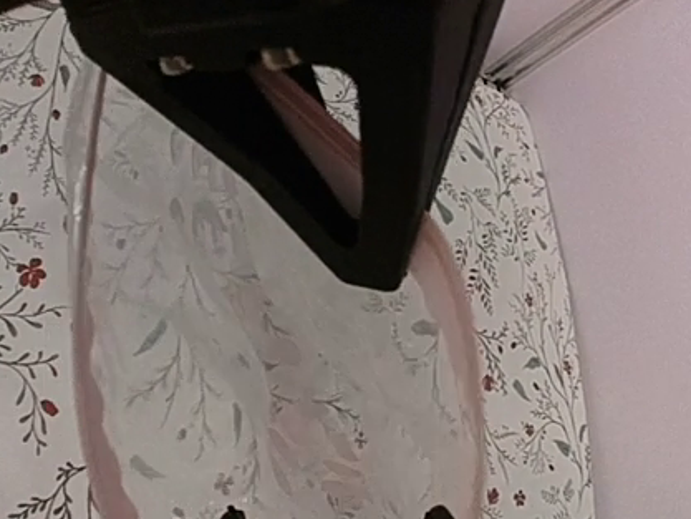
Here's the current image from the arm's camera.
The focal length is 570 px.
distance from camera to the spot at pixel [662, 287]?
Answer: Looks like 21.9 inches.
Which is the far one, the spot at pixel [605, 211] or the zipper at pixel [98, 445]?
Answer: The more distant is the spot at pixel [605, 211].
What is the direct line distance between the zipper at pixel [98, 445] and the spot at pixel [423, 57]?
Answer: Best guess: 12.3 inches.
how far away is the spot at pixel [411, 204] from the camera in this shot
Answer: 3.6 inches from the camera.
For this photo, is the spot at pixel [423, 57] or the spot at pixel [111, 128] closer to the camera?
Answer: It's the spot at pixel [423, 57].
Looking at this photo, what's the depth of the spot at pixel [143, 284]?
Answer: That's 13.8 inches.
